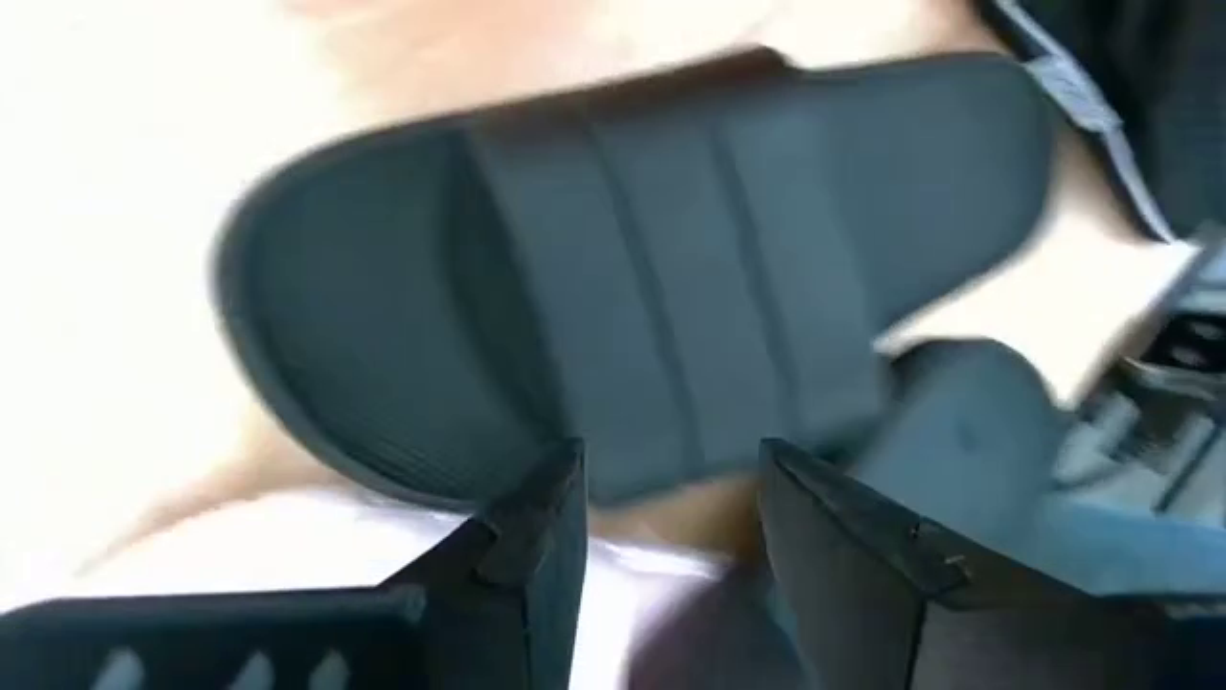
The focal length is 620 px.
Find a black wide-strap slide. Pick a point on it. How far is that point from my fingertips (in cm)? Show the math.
Where the fingertips would meet: pixel (675, 460), depth ≈ 11.0 cm
Black wide-strap slide: pixel (610, 265), depth ≈ 13.1 cm
Forward = object depth − fingertip depth = 13.1 − 11.0 = 2.1 cm
Right of the fingertips ≈ -1.2 cm
Down from the fingertips ≈ -3.7 cm
Total distance = √(forward² + right² + down²) = √(2.1² + (-1.2)² + (-3.7)²) = 4.4 cm
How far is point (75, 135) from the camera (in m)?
0.139
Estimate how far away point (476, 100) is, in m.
0.172
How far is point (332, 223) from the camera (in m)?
0.137
